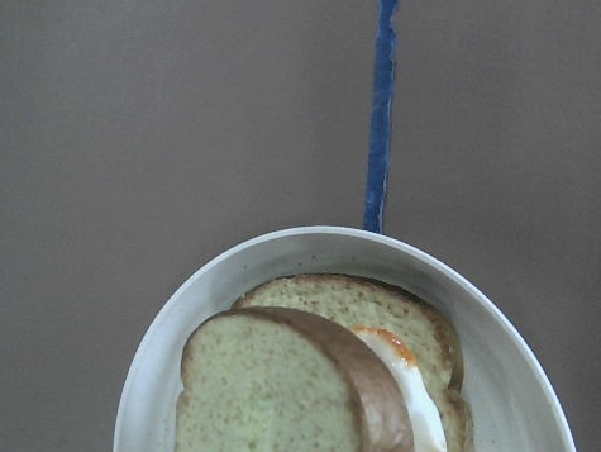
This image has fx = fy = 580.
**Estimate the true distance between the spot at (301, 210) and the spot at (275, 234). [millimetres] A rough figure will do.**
34

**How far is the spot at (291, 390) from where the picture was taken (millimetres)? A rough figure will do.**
161

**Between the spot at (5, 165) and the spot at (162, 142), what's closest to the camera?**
spot at (162, 142)

